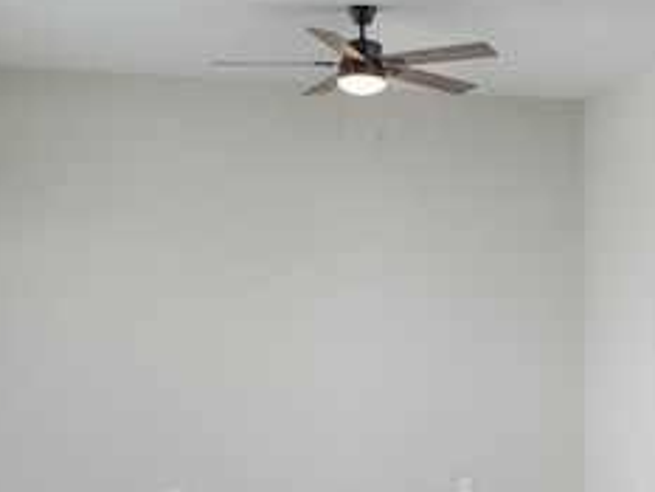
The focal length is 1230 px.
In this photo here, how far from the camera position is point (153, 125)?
24.7 ft

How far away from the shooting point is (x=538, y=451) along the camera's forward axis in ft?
25.7

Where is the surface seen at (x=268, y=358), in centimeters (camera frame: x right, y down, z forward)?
(-35, 69, 758)

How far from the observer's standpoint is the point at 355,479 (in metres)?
7.60

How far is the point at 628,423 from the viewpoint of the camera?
7.21m

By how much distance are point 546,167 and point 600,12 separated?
7.45ft

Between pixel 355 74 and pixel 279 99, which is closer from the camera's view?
pixel 355 74

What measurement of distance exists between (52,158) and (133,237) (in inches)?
24.7

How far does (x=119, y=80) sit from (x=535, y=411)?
3258mm

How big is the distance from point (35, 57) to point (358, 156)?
194 centimetres

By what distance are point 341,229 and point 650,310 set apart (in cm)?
198

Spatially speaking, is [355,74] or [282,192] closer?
[355,74]

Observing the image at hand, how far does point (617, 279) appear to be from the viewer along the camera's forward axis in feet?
24.4

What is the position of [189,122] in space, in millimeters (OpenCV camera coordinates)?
(-796, -720, 7579)

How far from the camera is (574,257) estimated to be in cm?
799

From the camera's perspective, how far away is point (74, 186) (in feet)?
24.4

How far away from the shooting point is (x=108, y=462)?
7.35 m

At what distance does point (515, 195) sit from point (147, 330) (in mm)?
2461

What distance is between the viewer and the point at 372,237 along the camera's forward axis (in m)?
7.75

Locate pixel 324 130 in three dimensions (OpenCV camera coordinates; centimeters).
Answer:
(0, -70, 773)
